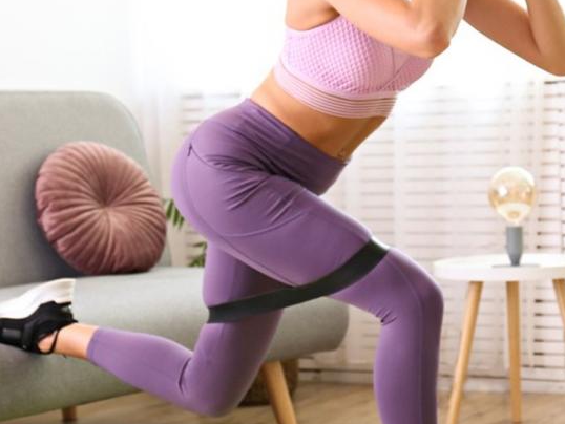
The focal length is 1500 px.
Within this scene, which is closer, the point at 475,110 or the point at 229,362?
the point at 229,362

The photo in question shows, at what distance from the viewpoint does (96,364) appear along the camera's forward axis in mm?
2772

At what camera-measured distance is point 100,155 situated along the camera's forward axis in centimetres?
379

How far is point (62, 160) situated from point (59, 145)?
141mm

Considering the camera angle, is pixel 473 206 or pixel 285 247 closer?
pixel 285 247

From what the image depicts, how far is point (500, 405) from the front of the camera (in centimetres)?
410

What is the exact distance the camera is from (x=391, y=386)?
7.33 feet

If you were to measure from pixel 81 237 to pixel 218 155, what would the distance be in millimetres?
1420

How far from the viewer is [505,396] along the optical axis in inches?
167

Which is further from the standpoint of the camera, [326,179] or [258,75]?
[258,75]

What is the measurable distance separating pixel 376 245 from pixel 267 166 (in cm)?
22

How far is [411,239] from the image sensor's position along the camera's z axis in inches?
174

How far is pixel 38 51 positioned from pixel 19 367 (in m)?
1.88

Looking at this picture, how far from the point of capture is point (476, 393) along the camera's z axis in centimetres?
432

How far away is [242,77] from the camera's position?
15.3 ft

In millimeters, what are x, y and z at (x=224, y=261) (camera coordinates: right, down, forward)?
(-93, 80, 2408)

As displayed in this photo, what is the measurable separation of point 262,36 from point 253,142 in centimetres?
236

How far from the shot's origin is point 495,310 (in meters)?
4.28

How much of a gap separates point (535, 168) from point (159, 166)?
4.17 ft

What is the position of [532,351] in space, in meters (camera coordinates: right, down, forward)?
(0.71, 0.39, 4.27)

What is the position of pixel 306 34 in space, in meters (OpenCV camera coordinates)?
(0.04, -0.27, 2.28)
